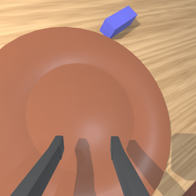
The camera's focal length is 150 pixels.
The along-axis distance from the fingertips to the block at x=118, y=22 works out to 6.7 inches.
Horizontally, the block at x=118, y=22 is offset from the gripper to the right.
